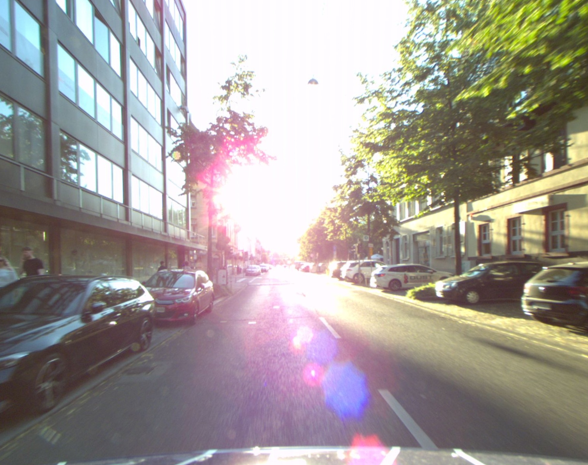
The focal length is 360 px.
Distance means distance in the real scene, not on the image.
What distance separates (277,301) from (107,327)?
436 inches

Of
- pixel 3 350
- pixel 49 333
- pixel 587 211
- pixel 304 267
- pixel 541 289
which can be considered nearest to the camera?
pixel 3 350

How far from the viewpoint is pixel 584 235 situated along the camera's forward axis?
15017 millimetres

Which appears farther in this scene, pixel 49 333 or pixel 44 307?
pixel 44 307

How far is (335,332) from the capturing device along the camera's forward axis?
8.50 meters

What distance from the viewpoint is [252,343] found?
7.44 m

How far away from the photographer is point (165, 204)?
2377cm

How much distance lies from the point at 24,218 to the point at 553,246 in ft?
66.9

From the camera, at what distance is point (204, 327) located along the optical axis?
975 centimetres

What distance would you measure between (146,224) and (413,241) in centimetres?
2366

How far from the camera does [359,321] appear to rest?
1009 cm

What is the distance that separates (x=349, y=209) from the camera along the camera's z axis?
3200 centimetres

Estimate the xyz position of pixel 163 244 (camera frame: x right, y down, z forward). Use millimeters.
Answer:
(-7649, 714, 20337)

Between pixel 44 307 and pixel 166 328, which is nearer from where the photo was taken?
pixel 44 307

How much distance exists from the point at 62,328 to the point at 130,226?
1167 cm

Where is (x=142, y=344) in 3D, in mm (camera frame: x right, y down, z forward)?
(-2848, 2090, 6354)

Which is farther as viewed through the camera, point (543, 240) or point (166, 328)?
point (543, 240)

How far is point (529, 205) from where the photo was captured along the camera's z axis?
59.4 feet

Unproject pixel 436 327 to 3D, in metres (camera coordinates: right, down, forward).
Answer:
(3.66, 2.49, 9.25)

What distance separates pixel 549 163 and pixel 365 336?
47.3 feet

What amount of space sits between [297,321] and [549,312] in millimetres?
5953

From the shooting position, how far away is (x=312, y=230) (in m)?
66.9

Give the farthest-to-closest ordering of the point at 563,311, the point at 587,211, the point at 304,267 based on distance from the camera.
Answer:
the point at 304,267 > the point at 587,211 > the point at 563,311
